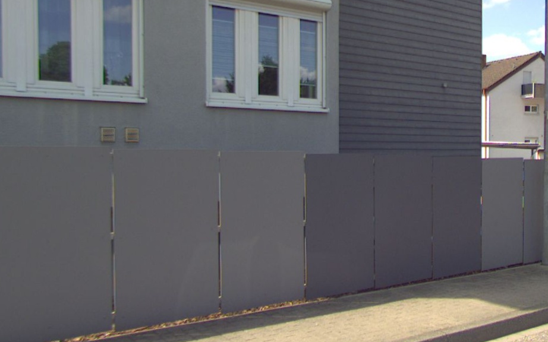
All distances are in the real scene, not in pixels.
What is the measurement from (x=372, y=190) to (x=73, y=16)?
3644 millimetres

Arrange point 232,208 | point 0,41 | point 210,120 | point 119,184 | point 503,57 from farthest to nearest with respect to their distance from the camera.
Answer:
point 503,57, point 210,120, point 0,41, point 232,208, point 119,184

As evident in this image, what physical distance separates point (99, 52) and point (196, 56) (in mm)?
1062

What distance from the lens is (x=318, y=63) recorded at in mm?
8098

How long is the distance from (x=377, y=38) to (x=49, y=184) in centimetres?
678

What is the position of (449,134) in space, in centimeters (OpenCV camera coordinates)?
(335, -67, 1096)

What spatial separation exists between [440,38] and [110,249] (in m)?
7.89

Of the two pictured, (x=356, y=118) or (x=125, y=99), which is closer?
(x=125, y=99)

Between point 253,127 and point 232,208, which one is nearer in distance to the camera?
point 232,208

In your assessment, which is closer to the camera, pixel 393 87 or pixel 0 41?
pixel 0 41

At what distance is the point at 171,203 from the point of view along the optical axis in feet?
16.9

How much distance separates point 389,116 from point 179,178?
589 cm

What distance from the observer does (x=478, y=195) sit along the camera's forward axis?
7.14 meters

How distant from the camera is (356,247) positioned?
616 cm

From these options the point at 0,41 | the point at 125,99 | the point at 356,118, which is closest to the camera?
the point at 0,41

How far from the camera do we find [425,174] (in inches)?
263

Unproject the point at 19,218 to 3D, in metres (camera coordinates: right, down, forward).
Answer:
(-1.79, 0.32, 4.60)

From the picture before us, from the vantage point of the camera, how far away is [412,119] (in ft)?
34.5

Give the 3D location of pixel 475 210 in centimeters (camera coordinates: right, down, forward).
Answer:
(252, 48, 711)

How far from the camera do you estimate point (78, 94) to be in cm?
665

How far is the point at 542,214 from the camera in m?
7.83

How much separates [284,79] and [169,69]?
1553mm

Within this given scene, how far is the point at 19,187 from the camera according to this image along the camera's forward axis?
461 cm
